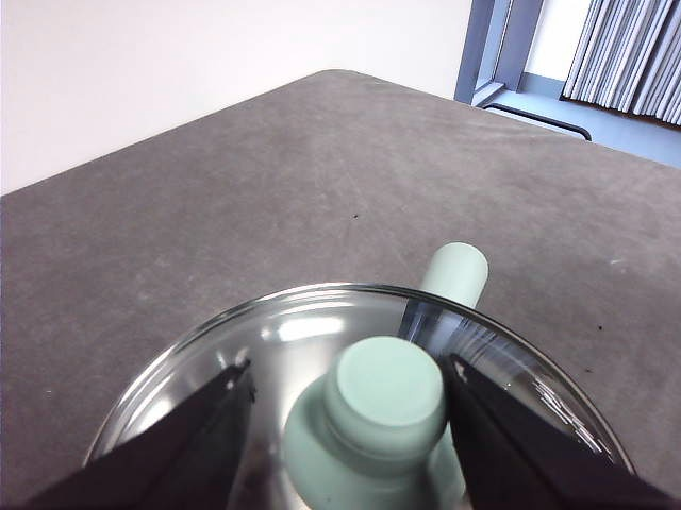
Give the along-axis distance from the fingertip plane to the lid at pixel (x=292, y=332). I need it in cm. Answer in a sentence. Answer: Depth-wise, along the approach, the lid at pixel (x=292, y=332) lies in front of the fingers by 5.7 cm.
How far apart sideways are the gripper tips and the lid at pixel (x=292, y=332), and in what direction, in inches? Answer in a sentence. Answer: Measured left/right from the fingertips, the lid at pixel (x=292, y=332) sits 0.9 in to the left.
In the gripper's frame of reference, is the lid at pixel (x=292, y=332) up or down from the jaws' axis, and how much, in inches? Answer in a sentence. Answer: The up/down move of the end effector in its own frame that lines it up with the lid at pixel (x=292, y=332) is 0.8 in down.
